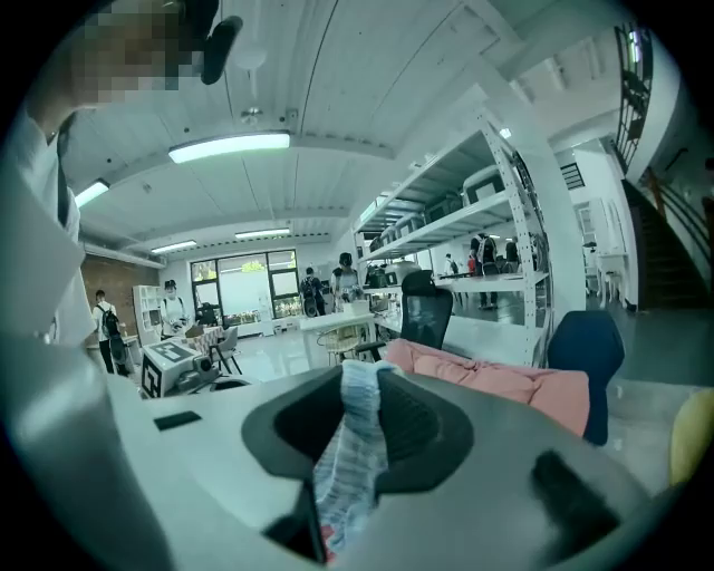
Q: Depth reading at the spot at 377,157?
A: Its depth is about 1.90 m.
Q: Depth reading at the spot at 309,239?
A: Its depth is about 4.86 m.
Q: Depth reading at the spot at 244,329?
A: Its depth is about 4.44 m.
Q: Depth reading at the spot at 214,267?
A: Its depth is about 4.16 m.
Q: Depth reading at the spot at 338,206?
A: Its depth is about 3.67 m.
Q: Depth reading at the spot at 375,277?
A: Its depth is about 2.16 m.
